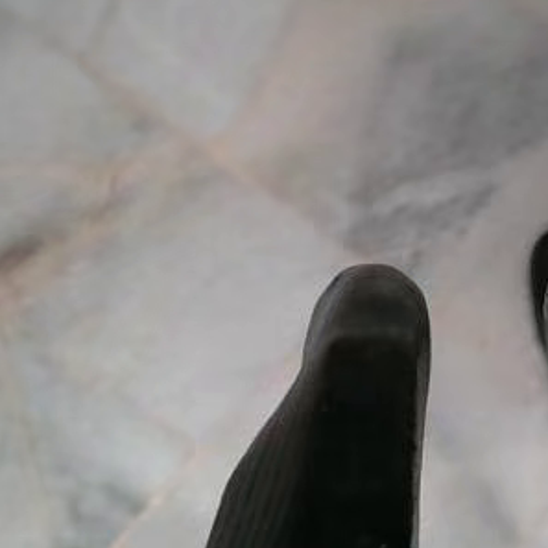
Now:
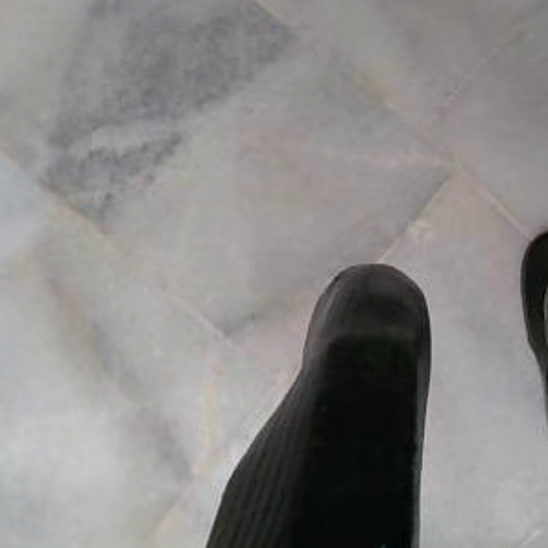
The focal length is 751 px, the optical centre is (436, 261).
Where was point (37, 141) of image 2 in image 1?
[337, 200]
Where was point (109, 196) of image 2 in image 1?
[418, 253]
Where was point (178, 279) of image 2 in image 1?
[496, 335]
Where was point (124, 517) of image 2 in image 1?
out of view
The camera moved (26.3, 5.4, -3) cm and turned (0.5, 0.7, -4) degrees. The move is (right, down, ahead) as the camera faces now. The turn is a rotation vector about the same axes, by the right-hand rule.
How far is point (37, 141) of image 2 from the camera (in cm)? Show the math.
In image 1: (337, 200)
Lens distortion: small
Corrected for the turn = (337, 200) rotated by (-0.5, -0.7, 4) degrees = (332, 199)
Disparity in x = 332 − 37 = 295 px
Pixels from centre = 332 − 436 = -104 px
Depth = (focal length × move right − pixels from centre × move ahead) ÷ disparity = (751 × 26.3 − (-104) × (-3)) ÷ 295 = (19751.3 − 312) ÷ 295 = 19439.3 ÷ 295 = 65.9 cm
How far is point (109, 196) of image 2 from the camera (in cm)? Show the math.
In image 1: (418, 253)
Lens distortion: small
Corrected for the turn = (418, 253) rotated by (-0.5, -0.7, 4) degrees = (409, 258)
Disparity in x = 409 − 109 = 300 px
Pixels from centre = 409 − 436 = -27 px
Depth = (focal length × move right − pixels from centre × move ahead) ÷ disparity = (751 × 26.3 − (-27) × (-3)) ÷ 300 = (19751.3 − 81) ÷ 300 = 19670.3 ÷ 300 = 65.6 cm
